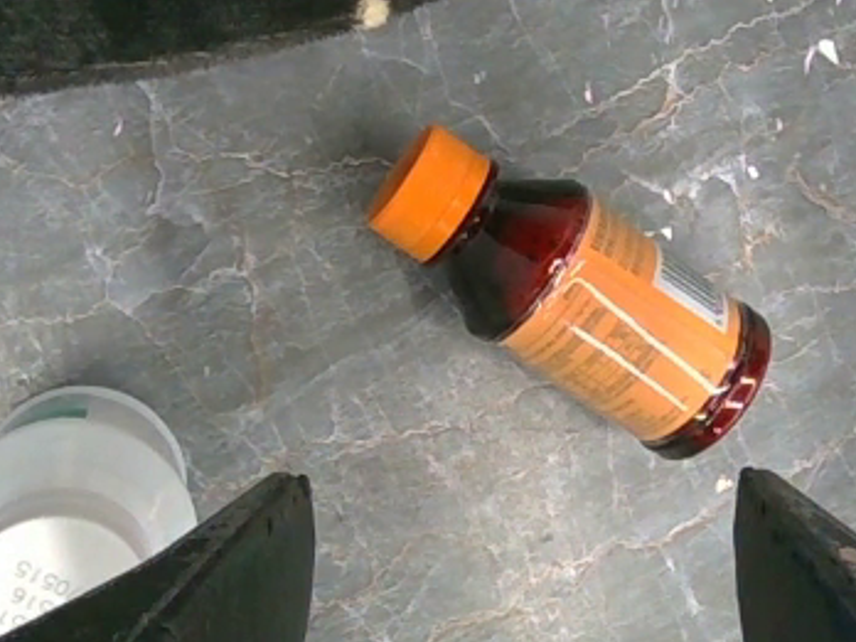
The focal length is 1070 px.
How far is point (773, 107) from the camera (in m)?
0.300
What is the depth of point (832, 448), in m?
0.319
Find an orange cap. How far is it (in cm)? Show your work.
Position in the image: (431, 195)
Edges: (395, 245), (463, 142)
Size in the image = sqrt((463 - 395)^2 + (245 - 142)^2) = 123 px
Real size: about 2.8 cm
Distance = focal length * real size / size in the image = 1070 * 2.8 / 123 = 24.4 cm
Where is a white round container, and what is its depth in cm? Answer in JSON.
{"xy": [60, 537], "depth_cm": 15.9}
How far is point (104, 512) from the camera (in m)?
0.168
